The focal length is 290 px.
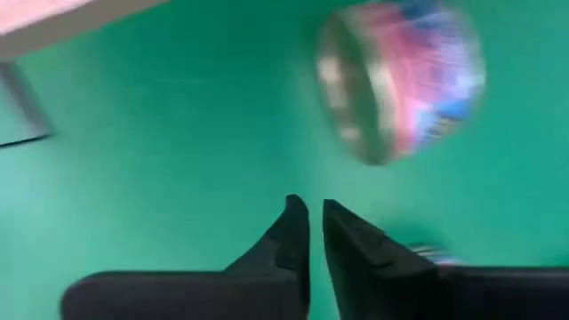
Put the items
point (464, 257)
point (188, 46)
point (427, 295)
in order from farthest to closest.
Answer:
point (464, 257), point (188, 46), point (427, 295)

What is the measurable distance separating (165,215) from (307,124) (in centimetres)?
12.9

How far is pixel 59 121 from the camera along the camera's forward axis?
0.664 feet

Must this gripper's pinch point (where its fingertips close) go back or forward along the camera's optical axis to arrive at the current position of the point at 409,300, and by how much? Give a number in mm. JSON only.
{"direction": "back", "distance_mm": 63}

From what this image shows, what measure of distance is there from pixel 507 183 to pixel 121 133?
0.972ft

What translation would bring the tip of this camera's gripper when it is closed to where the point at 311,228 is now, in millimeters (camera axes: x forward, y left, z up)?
(120, -9, -37)

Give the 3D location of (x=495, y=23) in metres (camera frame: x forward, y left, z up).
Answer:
(0.198, -0.144, 0.094)

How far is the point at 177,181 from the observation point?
21.6 centimetres

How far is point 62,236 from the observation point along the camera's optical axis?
222 millimetres

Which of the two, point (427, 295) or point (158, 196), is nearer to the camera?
point (427, 295)

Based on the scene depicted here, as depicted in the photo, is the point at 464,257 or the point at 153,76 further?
the point at 464,257

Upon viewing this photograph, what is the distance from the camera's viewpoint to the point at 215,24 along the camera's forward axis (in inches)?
7.56

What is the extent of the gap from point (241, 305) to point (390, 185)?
0.679 ft

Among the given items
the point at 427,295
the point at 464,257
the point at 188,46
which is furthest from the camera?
the point at 464,257

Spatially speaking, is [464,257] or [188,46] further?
[464,257]

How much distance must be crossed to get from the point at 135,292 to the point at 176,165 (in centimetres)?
19.0

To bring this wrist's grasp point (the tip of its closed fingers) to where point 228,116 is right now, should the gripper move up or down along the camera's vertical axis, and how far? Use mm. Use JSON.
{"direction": "up", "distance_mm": 49}

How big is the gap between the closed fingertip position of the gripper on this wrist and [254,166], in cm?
11.3

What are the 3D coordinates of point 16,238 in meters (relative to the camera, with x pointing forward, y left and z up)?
(0.221, 0.209, -0.061)

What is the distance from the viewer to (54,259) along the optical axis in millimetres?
226

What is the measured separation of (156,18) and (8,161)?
150 millimetres

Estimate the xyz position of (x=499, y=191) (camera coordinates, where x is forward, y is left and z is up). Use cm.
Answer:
(22.7, -16.8, -2.6)

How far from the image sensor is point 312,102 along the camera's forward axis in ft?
0.679

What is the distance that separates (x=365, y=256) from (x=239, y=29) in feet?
0.578

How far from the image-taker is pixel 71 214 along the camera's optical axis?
218mm

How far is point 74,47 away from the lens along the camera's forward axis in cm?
19.2

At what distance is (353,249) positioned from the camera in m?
0.070
